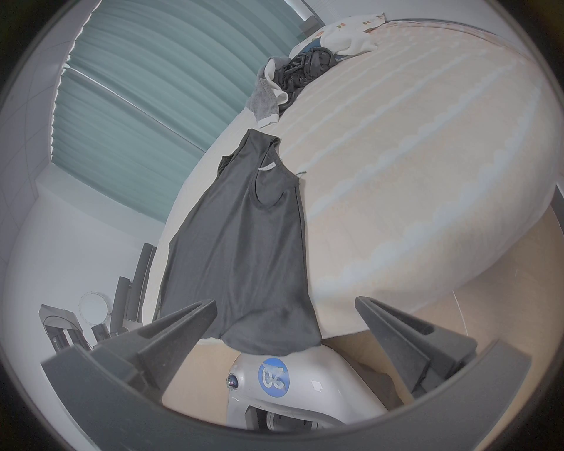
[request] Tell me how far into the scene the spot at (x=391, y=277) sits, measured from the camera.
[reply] ~9.6 cm
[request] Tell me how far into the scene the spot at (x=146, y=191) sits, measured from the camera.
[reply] ~180.4 cm
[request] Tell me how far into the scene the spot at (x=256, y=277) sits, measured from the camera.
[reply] ~17.4 cm
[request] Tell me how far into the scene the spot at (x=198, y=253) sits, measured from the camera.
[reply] ~34.3 cm
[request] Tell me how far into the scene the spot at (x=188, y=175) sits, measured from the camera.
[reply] ~181.6 cm
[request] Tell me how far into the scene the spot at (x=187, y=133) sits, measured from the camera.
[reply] ~139.4 cm
